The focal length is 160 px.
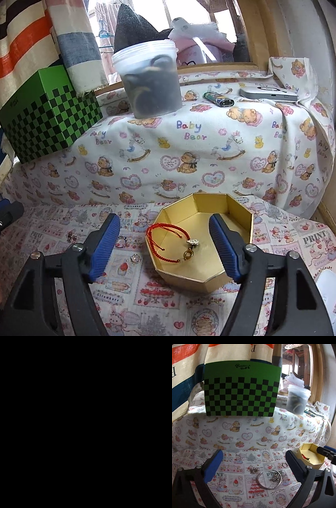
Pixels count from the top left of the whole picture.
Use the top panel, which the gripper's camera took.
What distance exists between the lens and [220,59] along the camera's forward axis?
1.022ft

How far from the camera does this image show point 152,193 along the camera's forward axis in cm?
26.5

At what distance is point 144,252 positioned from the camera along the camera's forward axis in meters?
0.193

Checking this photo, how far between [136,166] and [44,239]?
24.9 centimetres

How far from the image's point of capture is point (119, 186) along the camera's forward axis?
0.262 m

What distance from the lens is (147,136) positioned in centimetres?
20.7

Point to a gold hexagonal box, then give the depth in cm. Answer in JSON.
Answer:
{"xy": [240, 214], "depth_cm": 17.8}

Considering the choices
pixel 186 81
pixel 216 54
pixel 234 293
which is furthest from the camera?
pixel 216 54

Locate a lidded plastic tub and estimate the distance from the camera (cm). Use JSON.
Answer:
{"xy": [151, 83], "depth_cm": 18.3}

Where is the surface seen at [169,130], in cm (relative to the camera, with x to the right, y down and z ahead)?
(0.3, -4.8, 19.5)

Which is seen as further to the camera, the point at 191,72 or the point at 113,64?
the point at 191,72

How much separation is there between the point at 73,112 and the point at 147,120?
13.0 centimetres

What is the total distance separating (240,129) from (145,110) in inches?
5.09

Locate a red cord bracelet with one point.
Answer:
(162, 240)

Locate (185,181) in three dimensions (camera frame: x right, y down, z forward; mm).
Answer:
(28, 21, 245)

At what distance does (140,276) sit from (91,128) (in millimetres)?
241

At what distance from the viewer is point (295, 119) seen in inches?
6.17

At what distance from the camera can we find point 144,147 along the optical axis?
0.221 m

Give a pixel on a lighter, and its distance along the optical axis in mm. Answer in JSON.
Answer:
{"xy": [219, 100], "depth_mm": 195}

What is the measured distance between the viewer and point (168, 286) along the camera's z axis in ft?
0.477

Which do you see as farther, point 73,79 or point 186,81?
point 186,81
